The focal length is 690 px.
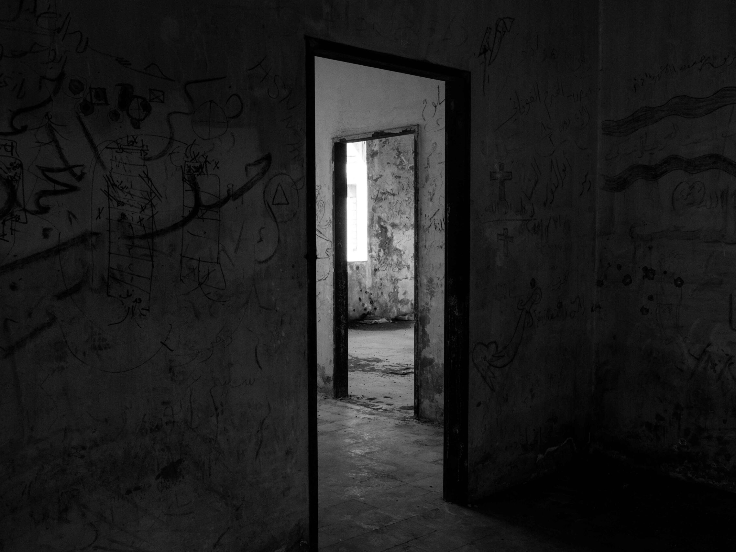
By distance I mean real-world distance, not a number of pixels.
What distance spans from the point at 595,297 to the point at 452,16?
82.4 inches

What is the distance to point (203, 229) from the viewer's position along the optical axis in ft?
9.02

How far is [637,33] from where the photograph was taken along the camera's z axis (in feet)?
14.1

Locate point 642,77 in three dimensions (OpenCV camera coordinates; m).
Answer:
(1.72, -1.24, 4.30)

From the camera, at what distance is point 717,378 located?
4063 mm

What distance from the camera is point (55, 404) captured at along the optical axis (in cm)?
242

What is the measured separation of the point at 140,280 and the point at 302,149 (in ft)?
2.96

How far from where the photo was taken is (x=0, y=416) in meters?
2.32

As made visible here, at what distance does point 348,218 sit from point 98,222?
8618 mm

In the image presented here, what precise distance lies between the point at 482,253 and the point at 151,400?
6.58ft

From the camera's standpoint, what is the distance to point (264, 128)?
9.47 feet

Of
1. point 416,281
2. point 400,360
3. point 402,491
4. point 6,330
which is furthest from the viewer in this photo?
point 400,360

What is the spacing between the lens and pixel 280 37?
2909 mm

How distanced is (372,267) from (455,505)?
7.34 metres

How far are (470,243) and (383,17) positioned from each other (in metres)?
1.27

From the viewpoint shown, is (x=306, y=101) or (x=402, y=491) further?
(x=402, y=491)

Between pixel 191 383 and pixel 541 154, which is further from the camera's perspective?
pixel 541 154

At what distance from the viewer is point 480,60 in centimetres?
378

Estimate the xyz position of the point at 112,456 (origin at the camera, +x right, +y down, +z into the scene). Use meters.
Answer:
(-0.93, 0.66, 2.56)

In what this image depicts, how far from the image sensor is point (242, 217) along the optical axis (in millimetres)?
2856

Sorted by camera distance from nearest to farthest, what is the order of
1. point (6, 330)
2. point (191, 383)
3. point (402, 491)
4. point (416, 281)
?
point (6, 330) → point (191, 383) → point (402, 491) → point (416, 281)

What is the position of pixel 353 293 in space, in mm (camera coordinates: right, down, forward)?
(-227, 277, 10907)

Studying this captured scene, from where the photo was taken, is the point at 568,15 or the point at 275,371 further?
the point at 568,15
